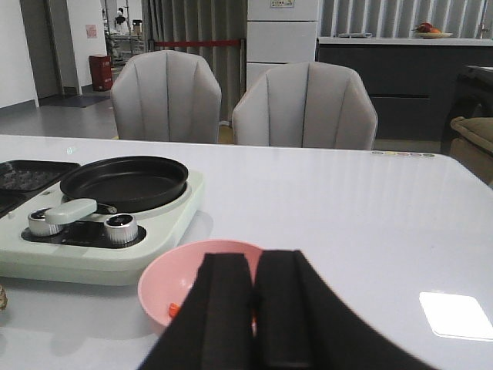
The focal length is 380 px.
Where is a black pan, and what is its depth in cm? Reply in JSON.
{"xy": [131, 184], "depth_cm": 55.0}
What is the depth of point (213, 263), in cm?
10.6
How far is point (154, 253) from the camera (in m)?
0.38
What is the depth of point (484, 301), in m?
0.40
